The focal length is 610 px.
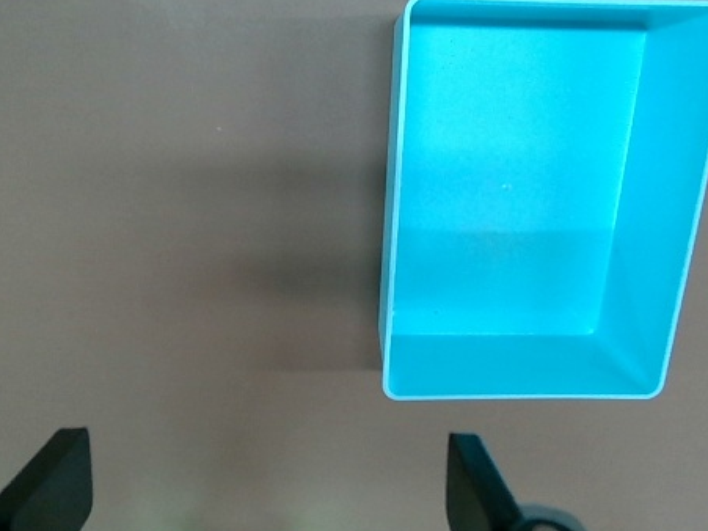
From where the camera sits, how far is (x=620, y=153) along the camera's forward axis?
565mm

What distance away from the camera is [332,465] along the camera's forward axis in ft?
2.15

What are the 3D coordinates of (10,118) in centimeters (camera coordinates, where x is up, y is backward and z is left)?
(12.8, -50.3, 30.1)

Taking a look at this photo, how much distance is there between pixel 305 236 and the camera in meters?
0.57

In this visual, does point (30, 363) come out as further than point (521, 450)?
No

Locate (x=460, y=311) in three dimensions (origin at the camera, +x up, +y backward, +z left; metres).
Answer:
(-0.045, -0.606, -0.103)

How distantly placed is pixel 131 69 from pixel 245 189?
0.14 m

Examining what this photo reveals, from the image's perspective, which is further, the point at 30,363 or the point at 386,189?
the point at 30,363

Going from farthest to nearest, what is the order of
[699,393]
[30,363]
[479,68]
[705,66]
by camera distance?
[699,393], [30,363], [479,68], [705,66]

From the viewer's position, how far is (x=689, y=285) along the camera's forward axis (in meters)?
0.62

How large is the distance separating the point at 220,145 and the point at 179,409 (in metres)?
0.27

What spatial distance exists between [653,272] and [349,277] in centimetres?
26.5

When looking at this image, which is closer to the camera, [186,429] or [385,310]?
[385,310]

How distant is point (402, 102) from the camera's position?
0.44 m

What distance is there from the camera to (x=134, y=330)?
58.2cm

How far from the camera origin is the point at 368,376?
2.041 feet

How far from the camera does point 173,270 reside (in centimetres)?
56.5

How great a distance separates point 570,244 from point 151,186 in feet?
1.30

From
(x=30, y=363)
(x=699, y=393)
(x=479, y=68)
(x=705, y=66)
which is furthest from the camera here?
(x=699, y=393)

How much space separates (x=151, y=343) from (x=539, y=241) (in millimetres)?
386

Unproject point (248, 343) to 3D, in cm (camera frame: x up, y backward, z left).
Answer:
(-7.6, -59.8, 10.4)

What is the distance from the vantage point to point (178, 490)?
0.65m

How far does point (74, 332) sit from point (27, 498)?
0.51 meters
